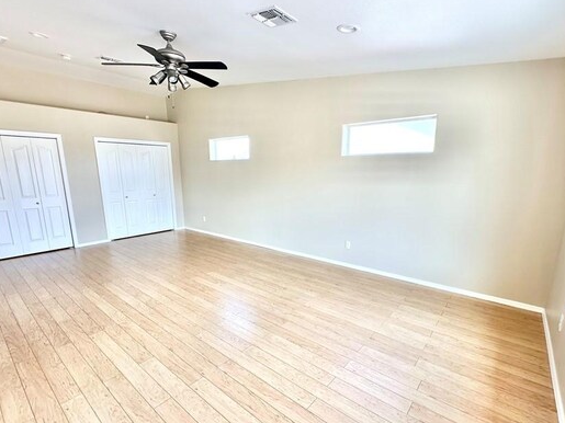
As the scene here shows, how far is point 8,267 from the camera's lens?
4048mm

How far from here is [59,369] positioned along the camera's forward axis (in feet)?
6.41

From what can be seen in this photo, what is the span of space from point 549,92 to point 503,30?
96cm

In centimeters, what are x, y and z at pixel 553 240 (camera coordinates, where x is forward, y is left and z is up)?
(288, -271, -31)

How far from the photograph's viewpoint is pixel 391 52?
302 centimetres

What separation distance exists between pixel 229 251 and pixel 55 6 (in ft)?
12.2

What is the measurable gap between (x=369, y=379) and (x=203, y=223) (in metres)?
5.22

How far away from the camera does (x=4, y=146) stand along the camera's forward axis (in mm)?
4416

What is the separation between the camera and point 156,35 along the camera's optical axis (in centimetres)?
300

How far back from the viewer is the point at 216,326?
8.55 feet

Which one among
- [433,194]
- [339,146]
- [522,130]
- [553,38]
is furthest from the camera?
[339,146]

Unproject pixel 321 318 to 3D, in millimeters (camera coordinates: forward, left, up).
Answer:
(2778, -396, -1096)

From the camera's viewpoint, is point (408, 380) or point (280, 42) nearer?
point (408, 380)

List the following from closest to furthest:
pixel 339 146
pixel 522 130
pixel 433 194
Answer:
1. pixel 522 130
2. pixel 433 194
3. pixel 339 146

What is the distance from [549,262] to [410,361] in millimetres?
1959

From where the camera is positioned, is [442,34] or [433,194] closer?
[442,34]

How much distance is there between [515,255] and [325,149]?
2649 mm

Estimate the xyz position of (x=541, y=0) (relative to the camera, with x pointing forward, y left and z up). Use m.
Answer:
(1.94, -1.64, 1.33)

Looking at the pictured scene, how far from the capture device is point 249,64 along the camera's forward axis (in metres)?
3.77

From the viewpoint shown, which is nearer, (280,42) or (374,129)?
(280,42)

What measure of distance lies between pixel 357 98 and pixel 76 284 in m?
4.44

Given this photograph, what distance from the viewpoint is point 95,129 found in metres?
5.40

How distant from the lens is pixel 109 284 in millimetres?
3481
